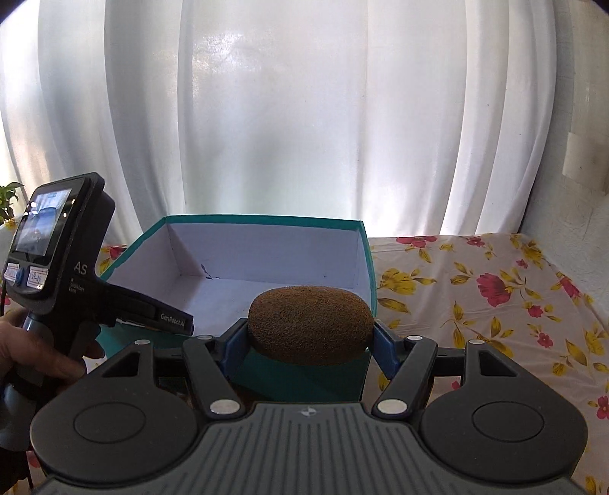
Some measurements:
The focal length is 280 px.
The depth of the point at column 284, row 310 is 4.5 inches.
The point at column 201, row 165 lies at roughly 17.3 inches from the camera.
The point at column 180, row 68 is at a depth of 13.0 inches.
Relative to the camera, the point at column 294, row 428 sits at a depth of 2.0 inches.
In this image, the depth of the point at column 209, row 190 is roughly 18.5 inches.
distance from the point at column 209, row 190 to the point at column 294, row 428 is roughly 18.8 inches
